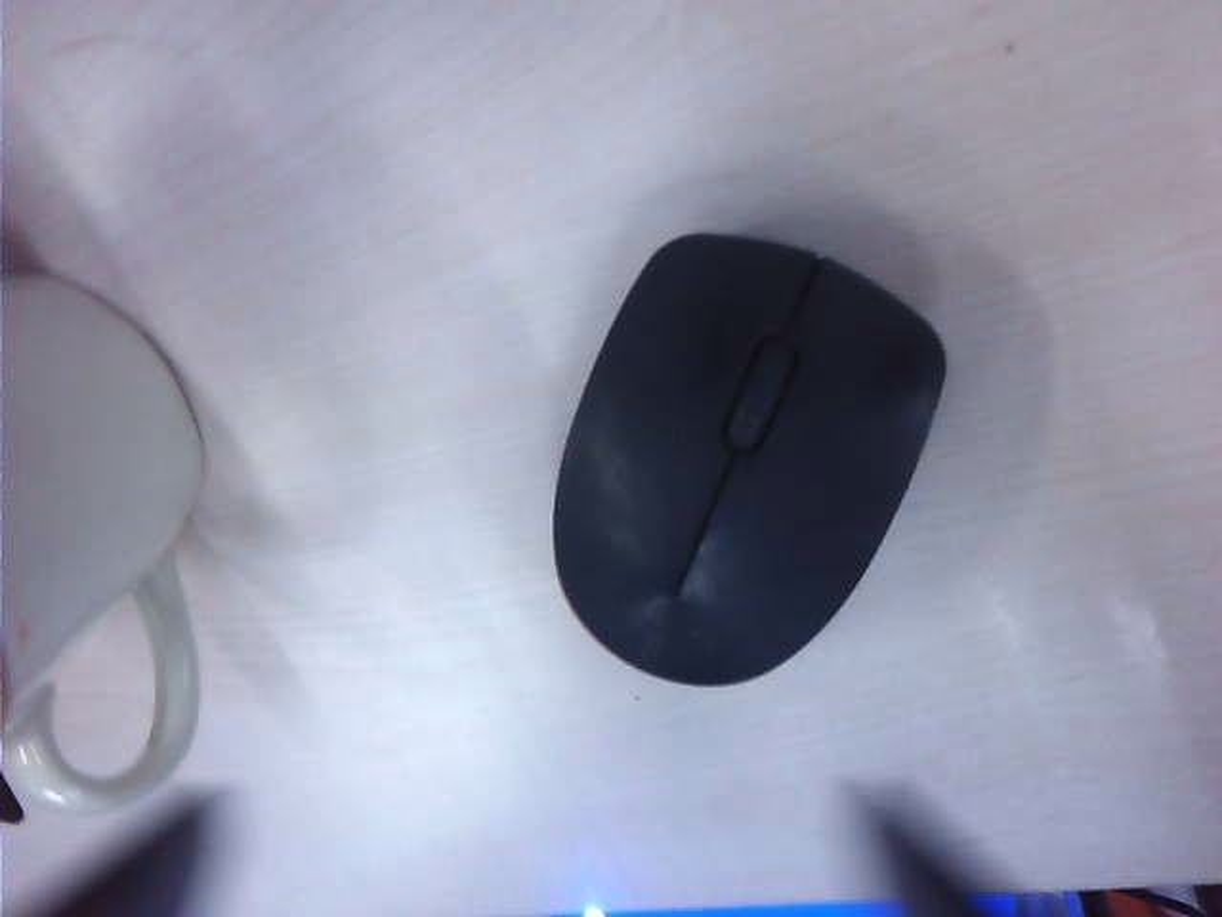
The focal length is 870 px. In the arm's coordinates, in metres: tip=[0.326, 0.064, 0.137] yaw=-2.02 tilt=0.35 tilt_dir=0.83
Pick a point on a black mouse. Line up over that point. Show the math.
Black mouse: at (757, 405)
Going straight down, the gripper lands at: (711, 499)
Gap right in the picture ≈ 0.006 m
Gap up in the picture ≈ 0.017 m
Picture right, in the arm's axes = (cos(yaw), sin(yaw)) = (cos(-2.02), sin(-2.02)) = (-0.434, -0.901)
Picture up, in the arm's axes = (-sin(yaw), cos(yaw)) = (0.901, -0.434)
Move = gap right × picture right + gap up × picture up = 0.006 × (-0.434, -0.901) + 0.017 × (0.901, -0.434) = (0.013, -0.013) m
Target = tip + move = (0.326, 0.064) + (0.013, -0.013) = (0.339, 0.051) m
Length of the move = √(0.013² + (-0.013)²) = 0.018 m
Lined up before moving (within 0.02 m)? 0.018 < 0.02, so yes
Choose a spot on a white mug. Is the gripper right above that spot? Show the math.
White mug: at (104, 453)
Going straight down, the gripper lands at: (711, 499)
Gap right in the picture ≈ -0.133 m
Gap up in the picture ≈ -0.008 m (as if seen from straight overhead; perspective puts the point's pixel above the landing spot)
Picture right, in the arm's axes = (cos(yaw), sin(yaw)) = (cos(-2.02), sin(-2.02)) = (-0.434, -0.901)
Picture up, in the arm's axes = (-sin(yaw), cos(yaw)) = (0.901, -0.434)
Move = gap right × picture right + gap up × picture up = -0.133 × (-0.434, -0.901) + (-0.008) × (0.901, -0.434) = (0.051, 0.123) m
Target = tip + move = (0.326, 0.064) + (0.051, 0.123) = (0.377, 0.187) m
Length of the move = √(0.051² + 0.123²) = 0.133 m
Lined up (within 0.02 m)? 0.133 ≥ 0.02, so no
